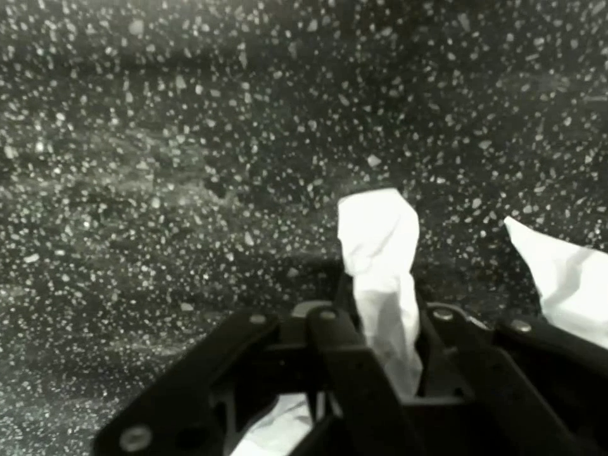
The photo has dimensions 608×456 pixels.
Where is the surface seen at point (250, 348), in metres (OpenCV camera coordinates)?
(-0.013, 0.029, 0.110)

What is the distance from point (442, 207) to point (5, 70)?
15.0 centimetres

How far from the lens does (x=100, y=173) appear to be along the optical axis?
16.1cm

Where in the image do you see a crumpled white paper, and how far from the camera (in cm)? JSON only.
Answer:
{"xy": [379, 237], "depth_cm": 15.3}

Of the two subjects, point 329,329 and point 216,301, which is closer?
point 329,329

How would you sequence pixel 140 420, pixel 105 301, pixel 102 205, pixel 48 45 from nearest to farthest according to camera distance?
pixel 140 420
pixel 48 45
pixel 102 205
pixel 105 301

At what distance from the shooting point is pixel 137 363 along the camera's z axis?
201mm

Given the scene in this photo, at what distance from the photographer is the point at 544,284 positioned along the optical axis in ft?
0.493

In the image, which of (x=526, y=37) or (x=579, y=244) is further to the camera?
(x=579, y=244)

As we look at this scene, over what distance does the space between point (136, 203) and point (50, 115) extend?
40mm

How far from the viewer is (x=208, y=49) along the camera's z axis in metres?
0.139

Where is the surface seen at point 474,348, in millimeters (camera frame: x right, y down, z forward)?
(39, 28, 109)

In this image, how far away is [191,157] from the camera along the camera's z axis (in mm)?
156

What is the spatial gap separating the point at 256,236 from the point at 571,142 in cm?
10.5

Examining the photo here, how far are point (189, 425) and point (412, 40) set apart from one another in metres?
0.116

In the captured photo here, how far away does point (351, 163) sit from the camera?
0.502 ft

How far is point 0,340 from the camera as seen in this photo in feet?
0.659

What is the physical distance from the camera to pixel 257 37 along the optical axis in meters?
0.137
